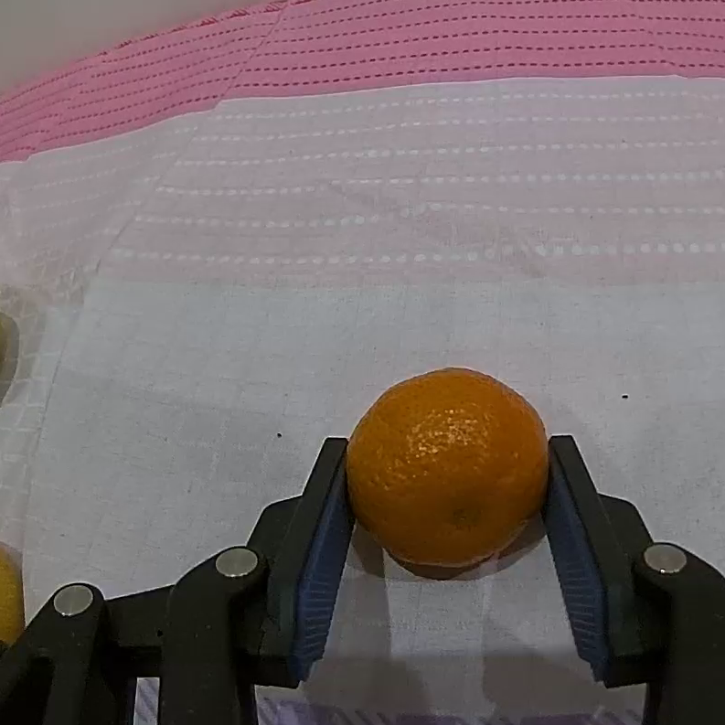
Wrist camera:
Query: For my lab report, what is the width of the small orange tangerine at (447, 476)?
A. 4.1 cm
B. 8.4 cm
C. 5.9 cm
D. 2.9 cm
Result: A
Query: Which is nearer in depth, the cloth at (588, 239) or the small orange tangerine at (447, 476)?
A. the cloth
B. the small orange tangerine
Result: B
